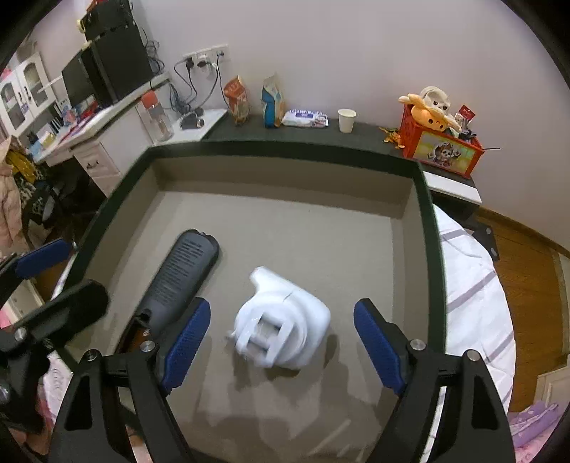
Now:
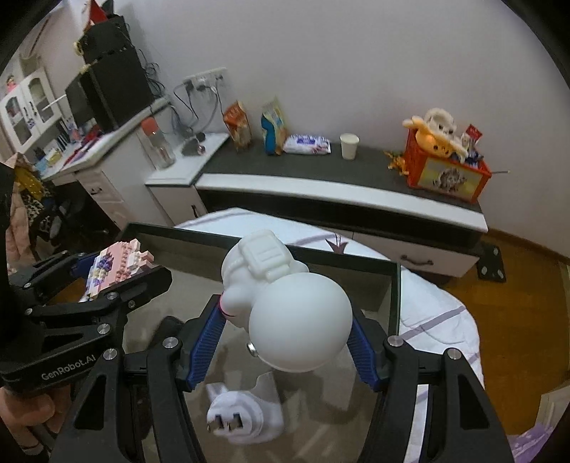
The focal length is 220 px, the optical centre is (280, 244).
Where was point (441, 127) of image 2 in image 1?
[435, 103]
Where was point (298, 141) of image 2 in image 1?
[297, 115]
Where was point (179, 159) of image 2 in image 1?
[177, 133]
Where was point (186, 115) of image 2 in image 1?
[184, 91]
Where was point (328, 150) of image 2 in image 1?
[326, 124]
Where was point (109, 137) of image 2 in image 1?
[108, 110]
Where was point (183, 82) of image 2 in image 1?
[183, 58]
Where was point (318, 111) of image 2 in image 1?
[317, 87]
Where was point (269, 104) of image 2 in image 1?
[269, 79]
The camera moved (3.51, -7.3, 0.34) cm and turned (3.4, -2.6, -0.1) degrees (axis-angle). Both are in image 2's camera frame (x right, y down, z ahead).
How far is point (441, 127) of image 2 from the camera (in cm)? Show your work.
In image 1: (435, 103)
Lens distortion: too large to triangulate
Depth by eye ≈ 48.4 cm
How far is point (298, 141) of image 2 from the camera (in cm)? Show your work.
In image 1: (297, 115)
Lens distortion: too large to triangulate
Depth by eye ≈ 87.2 cm
